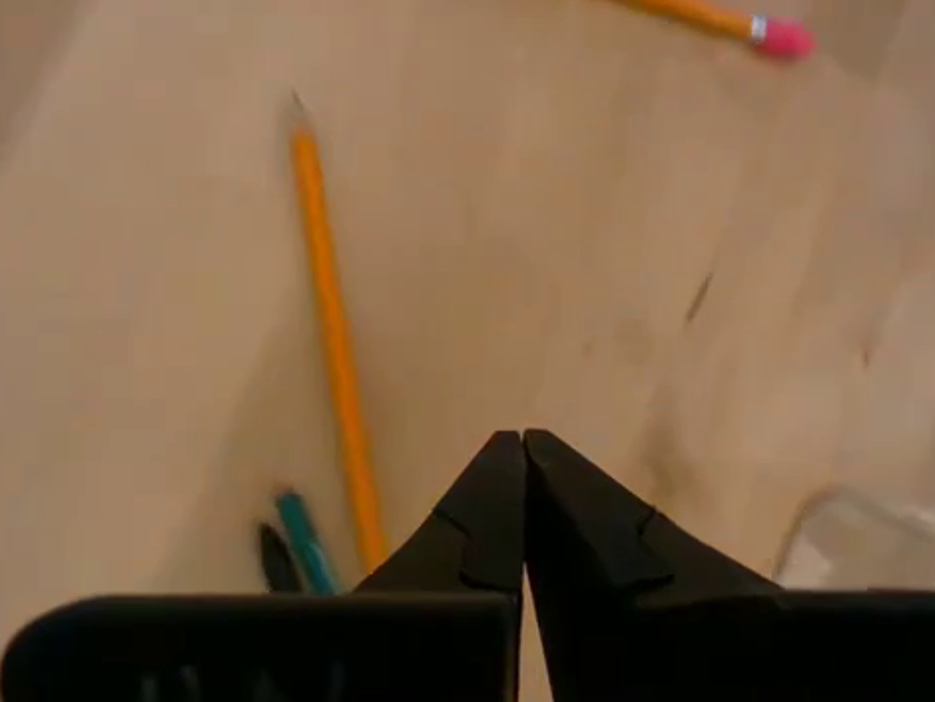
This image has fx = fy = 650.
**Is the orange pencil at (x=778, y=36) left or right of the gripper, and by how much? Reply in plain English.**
Around 0.121 m to the right.

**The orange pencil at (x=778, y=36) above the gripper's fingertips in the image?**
Yes.

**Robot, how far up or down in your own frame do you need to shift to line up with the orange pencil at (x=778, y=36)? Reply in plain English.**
The orange pencil at (x=778, y=36) is 0.087 m up.

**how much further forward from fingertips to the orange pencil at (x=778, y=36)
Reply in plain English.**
About 0.196 m, forward only.

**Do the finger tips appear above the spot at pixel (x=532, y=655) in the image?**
Yes.

